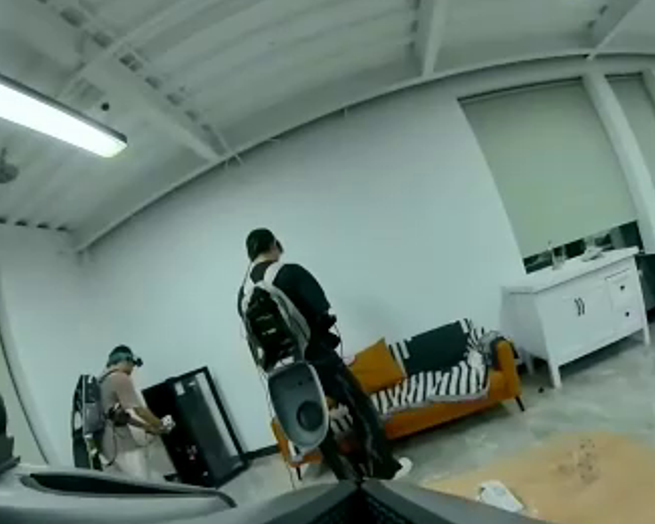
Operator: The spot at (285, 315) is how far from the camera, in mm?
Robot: 1528
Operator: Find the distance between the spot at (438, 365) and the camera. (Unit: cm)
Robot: 217.0
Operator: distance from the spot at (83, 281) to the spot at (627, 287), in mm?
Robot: 4971
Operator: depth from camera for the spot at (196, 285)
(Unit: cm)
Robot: 270.5
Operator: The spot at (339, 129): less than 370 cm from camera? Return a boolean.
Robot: True
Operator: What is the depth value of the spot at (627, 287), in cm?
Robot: 167.3
